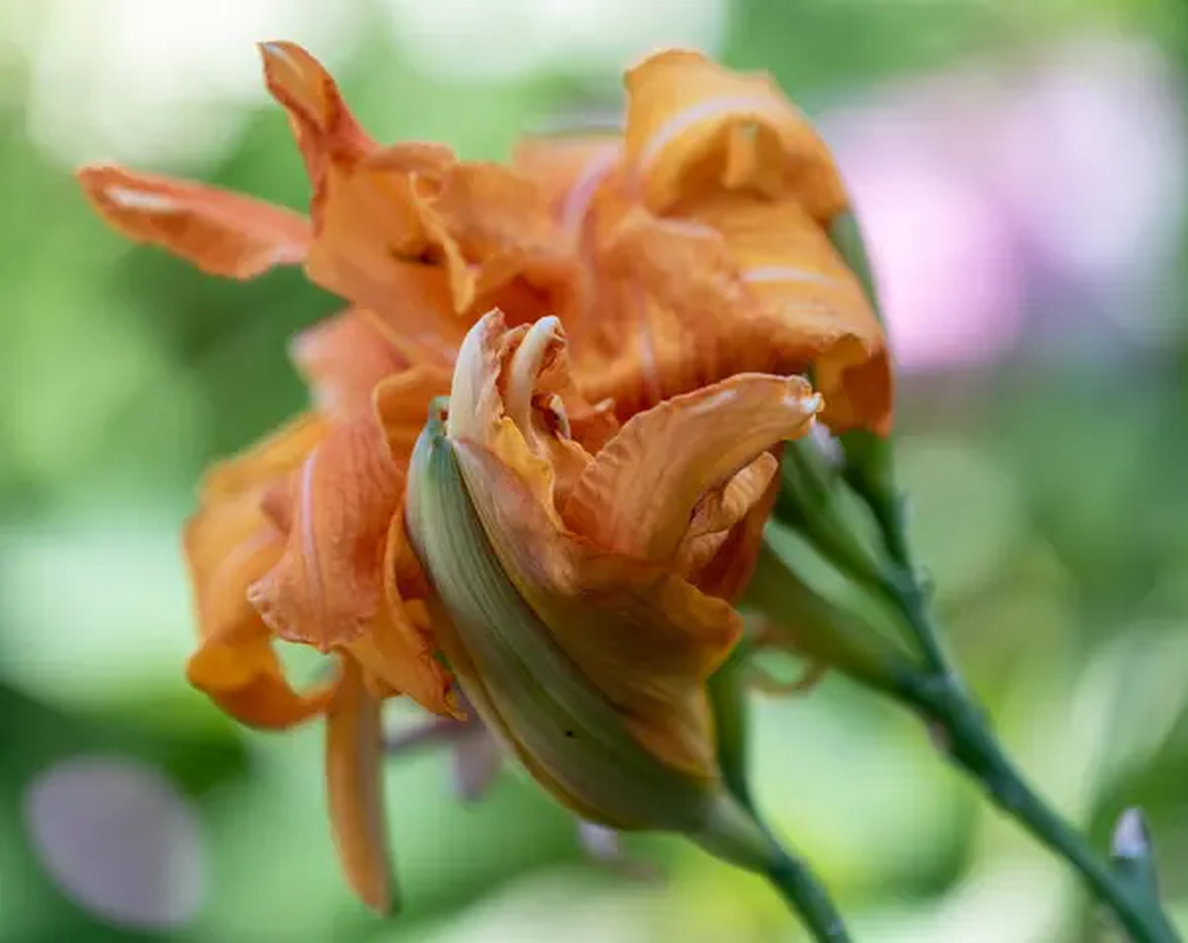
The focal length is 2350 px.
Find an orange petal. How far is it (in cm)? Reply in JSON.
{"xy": [610, 617], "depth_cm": 30.3}
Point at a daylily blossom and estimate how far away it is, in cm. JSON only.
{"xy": [537, 413], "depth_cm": 29.9}
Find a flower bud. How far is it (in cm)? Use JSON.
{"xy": [547, 678], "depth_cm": 31.1}
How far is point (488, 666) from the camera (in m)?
0.312
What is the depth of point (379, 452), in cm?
31.4
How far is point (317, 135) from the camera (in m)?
0.325
